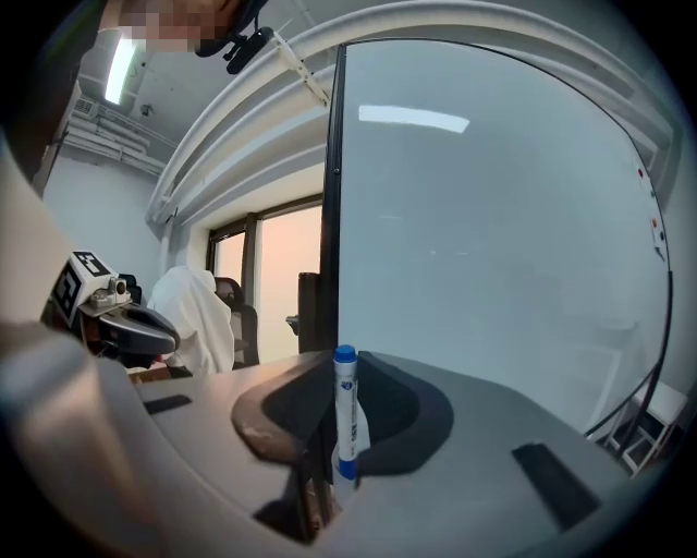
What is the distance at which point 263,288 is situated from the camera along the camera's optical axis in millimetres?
1435

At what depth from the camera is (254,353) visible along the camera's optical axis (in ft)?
2.663

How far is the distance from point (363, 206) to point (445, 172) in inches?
3.89

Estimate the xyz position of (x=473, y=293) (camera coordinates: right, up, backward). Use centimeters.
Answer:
(11.8, -1.8, -13.4)

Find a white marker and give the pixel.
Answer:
[345,420]

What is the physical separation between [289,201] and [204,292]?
95.5 centimetres

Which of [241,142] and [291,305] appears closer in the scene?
[241,142]

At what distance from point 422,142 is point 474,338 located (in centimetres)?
21.9

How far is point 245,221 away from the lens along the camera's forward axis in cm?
145.4

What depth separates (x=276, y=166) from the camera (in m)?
0.964

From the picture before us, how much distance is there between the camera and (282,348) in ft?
4.331

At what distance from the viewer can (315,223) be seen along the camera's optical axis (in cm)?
122.9

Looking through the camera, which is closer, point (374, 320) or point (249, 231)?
point (374, 320)

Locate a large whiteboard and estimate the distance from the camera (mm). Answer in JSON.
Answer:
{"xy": [490, 241], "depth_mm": 132}

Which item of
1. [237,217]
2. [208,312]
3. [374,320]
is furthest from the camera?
[237,217]

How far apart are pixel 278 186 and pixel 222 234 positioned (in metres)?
1.202

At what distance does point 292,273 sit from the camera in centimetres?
130.0

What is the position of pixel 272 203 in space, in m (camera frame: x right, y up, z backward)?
(-0.645, 0.604, -1.258)

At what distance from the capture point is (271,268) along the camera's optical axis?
1.397 metres
